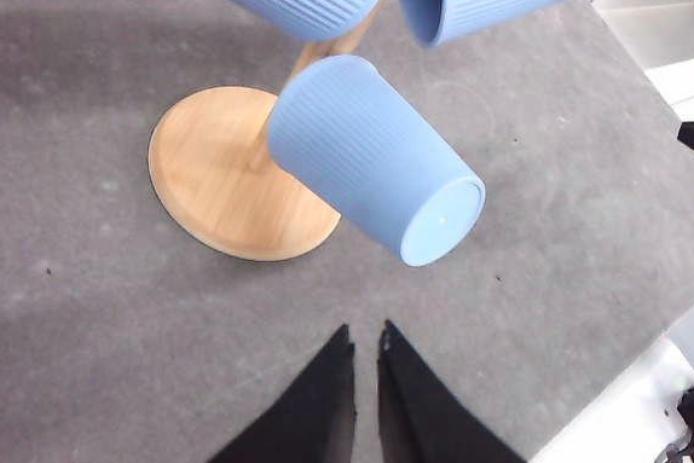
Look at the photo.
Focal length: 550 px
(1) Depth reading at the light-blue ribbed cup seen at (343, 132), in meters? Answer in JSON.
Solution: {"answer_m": 0.265}
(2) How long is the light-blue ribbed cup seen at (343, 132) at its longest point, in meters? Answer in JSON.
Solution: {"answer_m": 0.121}
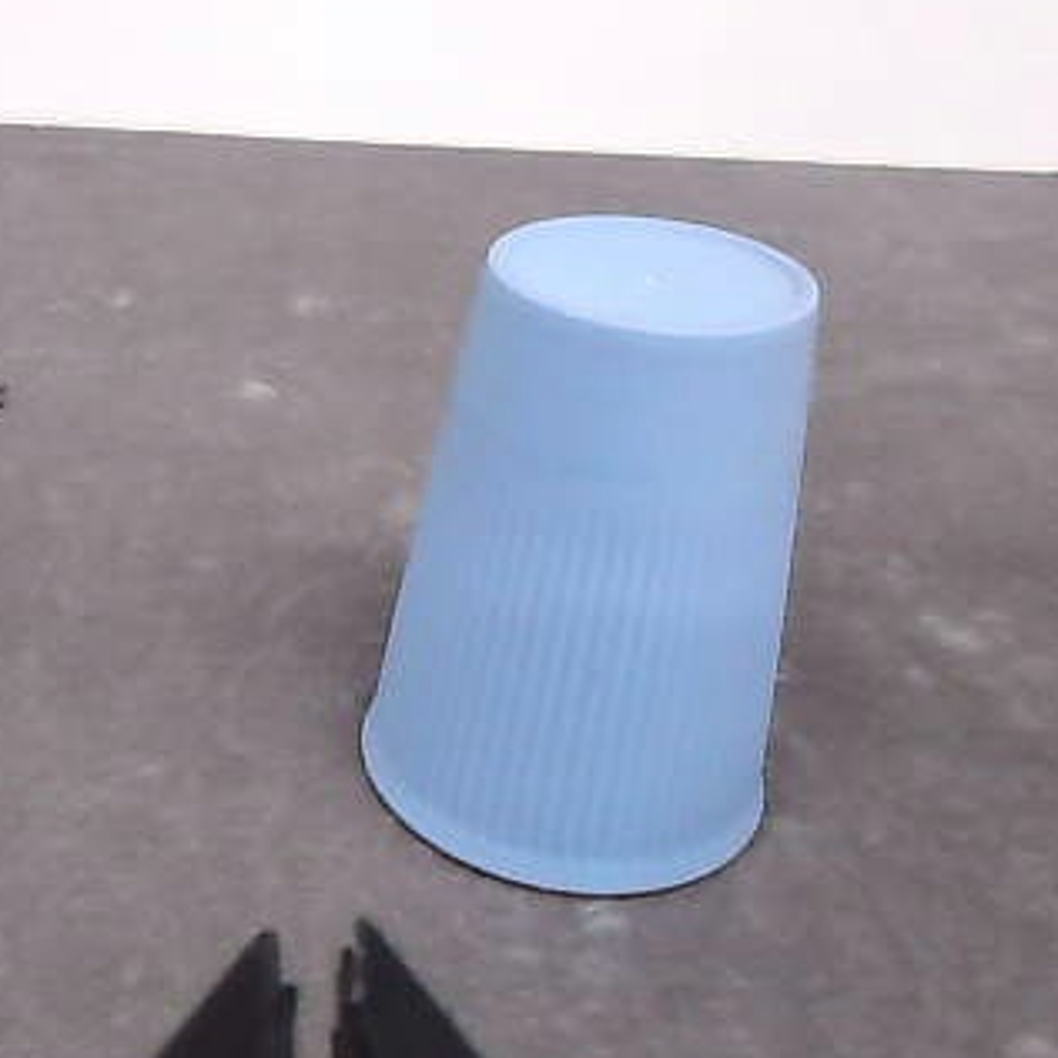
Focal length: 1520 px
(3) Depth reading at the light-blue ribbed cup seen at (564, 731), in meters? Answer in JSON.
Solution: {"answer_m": 0.276}
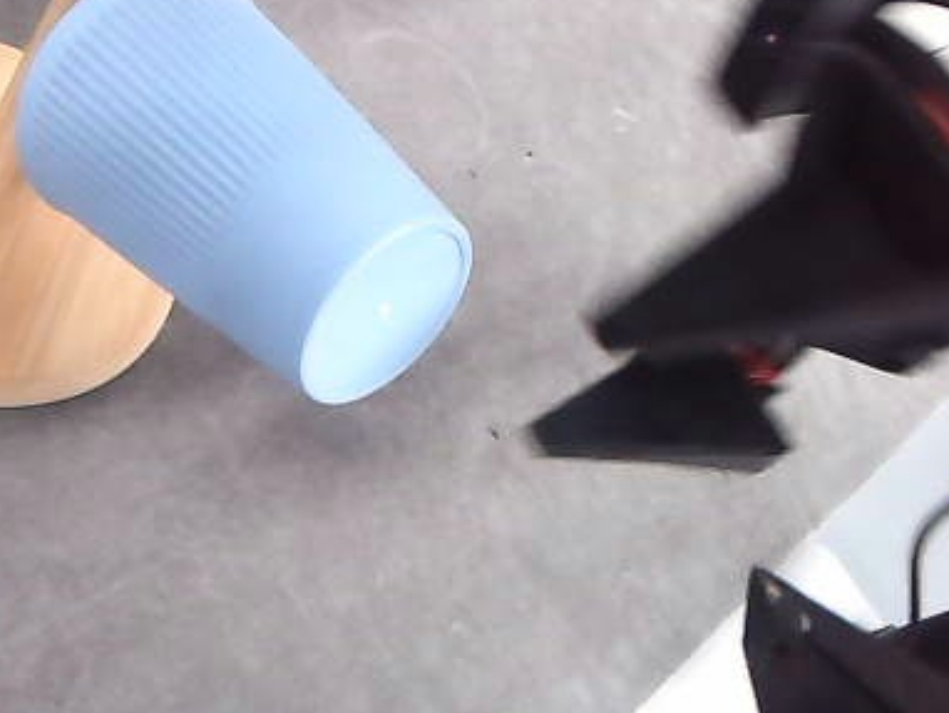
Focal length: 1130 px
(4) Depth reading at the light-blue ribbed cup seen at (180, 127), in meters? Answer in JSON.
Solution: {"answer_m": 0.271}
